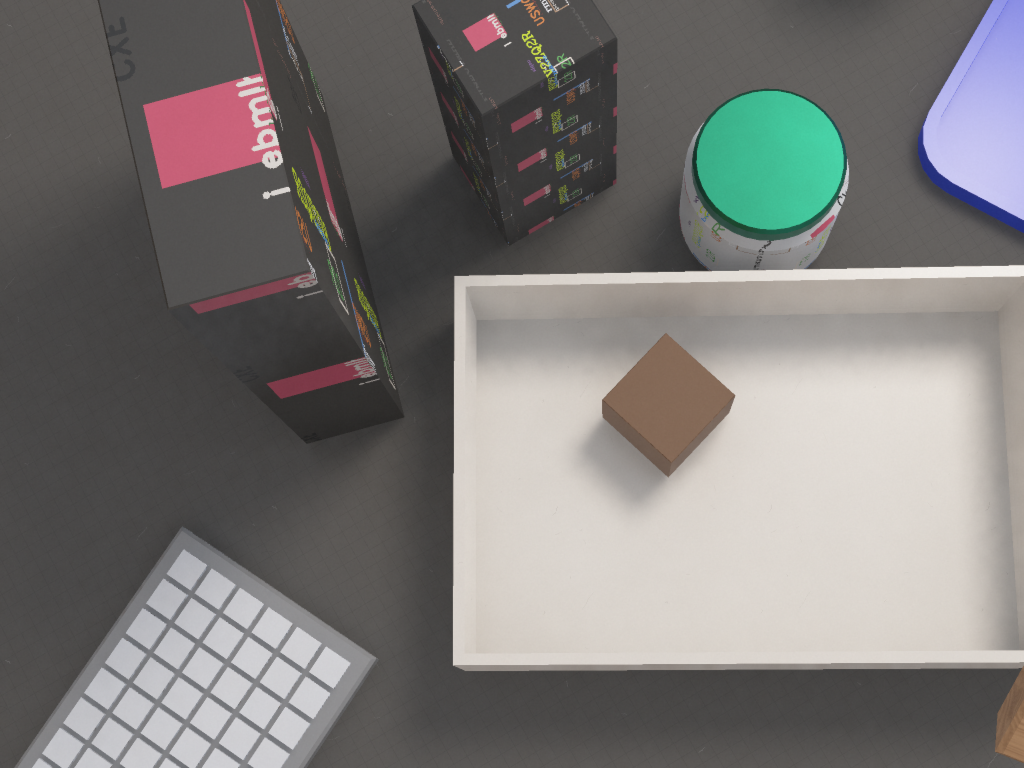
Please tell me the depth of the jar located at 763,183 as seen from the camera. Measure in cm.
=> 85.1 centimeters
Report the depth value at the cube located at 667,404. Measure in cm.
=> 87.3 centimeters
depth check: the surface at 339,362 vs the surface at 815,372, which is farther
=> the surface at 815,372
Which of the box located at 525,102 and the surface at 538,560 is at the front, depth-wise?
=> the box located at 525,102
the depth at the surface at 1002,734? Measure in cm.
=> 54.4 centimeters
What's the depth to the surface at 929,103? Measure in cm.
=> 95.3 centimeters
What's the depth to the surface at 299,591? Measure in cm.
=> 91.7 centimeters
